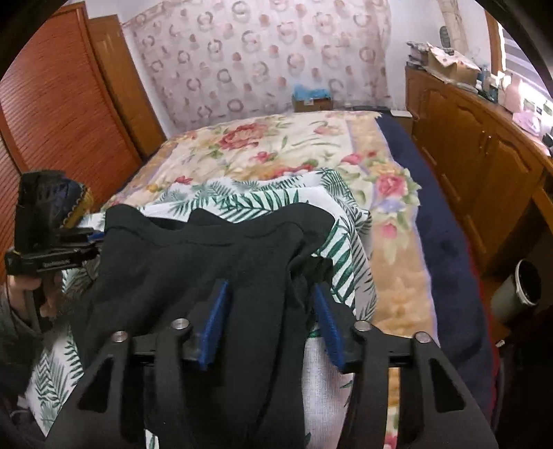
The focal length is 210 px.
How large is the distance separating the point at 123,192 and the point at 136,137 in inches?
19.91

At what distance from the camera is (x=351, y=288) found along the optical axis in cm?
14.9

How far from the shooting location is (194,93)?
64.13 inches

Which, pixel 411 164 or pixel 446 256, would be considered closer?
pixel 446 256

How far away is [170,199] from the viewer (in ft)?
2.465

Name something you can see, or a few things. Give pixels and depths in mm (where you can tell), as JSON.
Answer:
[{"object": "bin", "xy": [518, 290]}, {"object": "floral bedspread", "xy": [277, 145], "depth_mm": 891}, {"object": "wooden wardrobe", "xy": [68, 104]}]

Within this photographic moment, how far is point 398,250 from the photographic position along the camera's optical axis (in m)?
0.424

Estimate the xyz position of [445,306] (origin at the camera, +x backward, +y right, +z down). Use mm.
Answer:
(-304, 358, 156)

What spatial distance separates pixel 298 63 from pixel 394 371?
1.937m

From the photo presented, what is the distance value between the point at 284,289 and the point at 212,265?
49 mm

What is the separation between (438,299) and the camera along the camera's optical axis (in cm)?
32.0

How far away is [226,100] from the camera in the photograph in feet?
5.498

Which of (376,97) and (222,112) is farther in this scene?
(222,112)

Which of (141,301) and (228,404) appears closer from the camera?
(228,404)

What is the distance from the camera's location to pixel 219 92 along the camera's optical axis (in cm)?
161.8

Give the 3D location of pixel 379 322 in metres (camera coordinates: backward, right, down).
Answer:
(-0.337, 0.206, 0.175)

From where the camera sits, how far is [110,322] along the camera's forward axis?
0.103 metres

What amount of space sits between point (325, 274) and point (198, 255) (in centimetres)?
9.1
